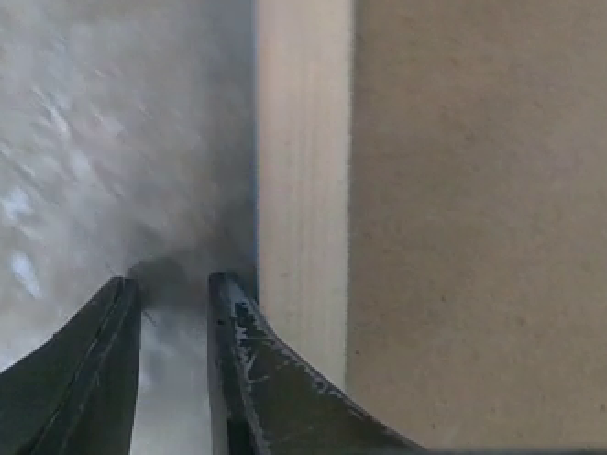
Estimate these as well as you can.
<question>If I'm looking through this camera, how far away is the spot at (226, 57)?</question>
<answer>5.4 inches</answer>
<question>Estimate the camera's range to the spot at (235, 125).</question>
<answer>5.5 inches</answer>
<question>Camera-to-spot at (334, 155) range?</question>
<answer>5.5 inches</answer>
<question>I'd like to know the distance between the spot at (92, 114) and the spot at (320, 263).</question>
<answer>1.9 inches</answer>
<question>what is distance between the spot at (589, 243) and the spot at (235, 125)</question>
<answer>2.7 inches</answer>
<question>What's the distance from my viewpoint to the spot at (320, 263)?</question>
<answer>5.8 inches</answer>
<question>Estimate the distance between the camera and the spot at (145, 290).</question>
<answer>6.0 inches</answer>
